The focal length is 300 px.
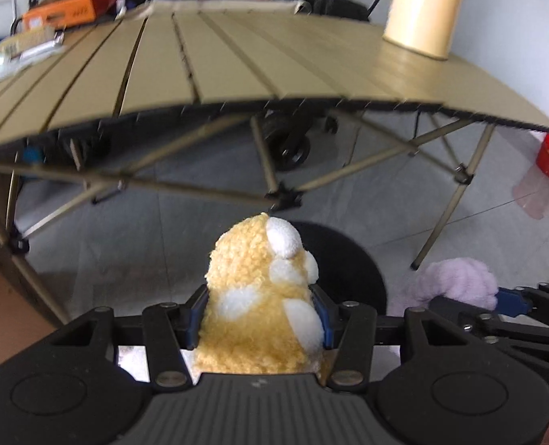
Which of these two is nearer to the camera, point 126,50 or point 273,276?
point 273,276

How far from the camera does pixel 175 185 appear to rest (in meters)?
0.332

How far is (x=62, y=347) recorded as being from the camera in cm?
6.0

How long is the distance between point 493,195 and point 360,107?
1.186m

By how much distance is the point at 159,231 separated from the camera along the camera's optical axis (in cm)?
75.1

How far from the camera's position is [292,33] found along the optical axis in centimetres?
40.6

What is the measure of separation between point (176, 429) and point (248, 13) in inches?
28.30

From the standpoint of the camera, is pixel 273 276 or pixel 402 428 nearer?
pixel 402 428

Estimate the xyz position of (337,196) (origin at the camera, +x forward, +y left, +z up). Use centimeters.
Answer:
(91.4, -19.5, 7.8)

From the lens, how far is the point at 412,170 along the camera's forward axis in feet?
3.506

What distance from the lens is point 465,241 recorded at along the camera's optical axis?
33.00 inches

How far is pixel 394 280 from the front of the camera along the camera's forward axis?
71.9 centimetres

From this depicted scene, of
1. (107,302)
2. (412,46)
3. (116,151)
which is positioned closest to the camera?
(412,46)

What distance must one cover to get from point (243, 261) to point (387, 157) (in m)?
0.361

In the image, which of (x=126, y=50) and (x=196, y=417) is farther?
(x=126, y=50)

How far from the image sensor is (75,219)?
2.432ft

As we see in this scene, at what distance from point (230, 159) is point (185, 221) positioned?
31.2cm

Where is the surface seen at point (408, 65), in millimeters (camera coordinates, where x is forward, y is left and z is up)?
(364, -197, 226)

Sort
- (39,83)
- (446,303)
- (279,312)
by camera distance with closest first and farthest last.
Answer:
(279,312)
(446,303)
(39,83)

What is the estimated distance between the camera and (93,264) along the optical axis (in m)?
0.653

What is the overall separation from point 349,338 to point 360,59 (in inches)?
14.41

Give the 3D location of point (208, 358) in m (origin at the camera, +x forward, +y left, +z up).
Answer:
(0.103, 0.024, -0.051)

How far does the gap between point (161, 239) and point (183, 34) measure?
1.688 feet
